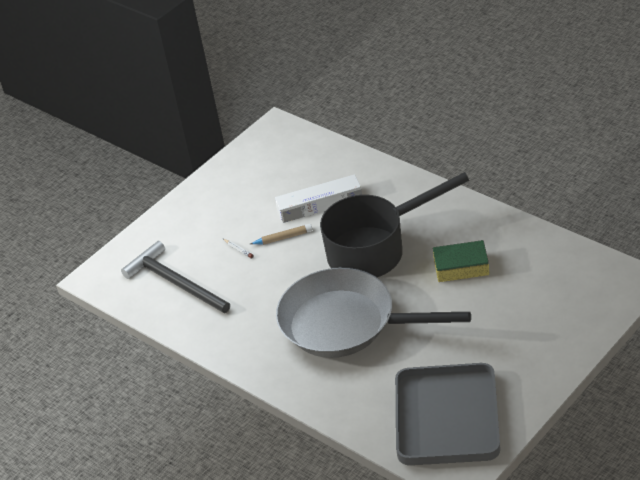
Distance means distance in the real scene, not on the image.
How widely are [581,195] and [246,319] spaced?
1473mm

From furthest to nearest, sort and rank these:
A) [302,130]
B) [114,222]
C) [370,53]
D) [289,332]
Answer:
[370,53] → [114,222] → [302,130] → [289,332]

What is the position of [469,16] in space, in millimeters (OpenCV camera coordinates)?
(492, -735, 5085)

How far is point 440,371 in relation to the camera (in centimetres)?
304.3

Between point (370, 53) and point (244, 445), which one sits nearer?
point (244, 445)

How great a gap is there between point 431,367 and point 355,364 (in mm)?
161

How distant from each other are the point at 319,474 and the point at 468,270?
31.19 inches

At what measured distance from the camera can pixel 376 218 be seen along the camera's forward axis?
11.046 ft

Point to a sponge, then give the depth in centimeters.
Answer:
(461,261), 322.3 centimeters

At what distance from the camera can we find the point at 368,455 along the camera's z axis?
292.2 cm

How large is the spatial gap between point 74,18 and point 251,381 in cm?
178.6

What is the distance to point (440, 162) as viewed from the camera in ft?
14.943

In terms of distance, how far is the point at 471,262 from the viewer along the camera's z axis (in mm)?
3217

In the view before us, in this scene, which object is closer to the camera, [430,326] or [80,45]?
[430,326]

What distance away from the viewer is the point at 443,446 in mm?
2911

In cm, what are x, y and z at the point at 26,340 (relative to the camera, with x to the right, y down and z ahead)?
(-80.2, 27.5, 422.4)

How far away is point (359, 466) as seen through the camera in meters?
3.750

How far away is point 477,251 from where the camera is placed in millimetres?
3239

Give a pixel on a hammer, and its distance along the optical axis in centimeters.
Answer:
(172, 276), 332.6 centimeters
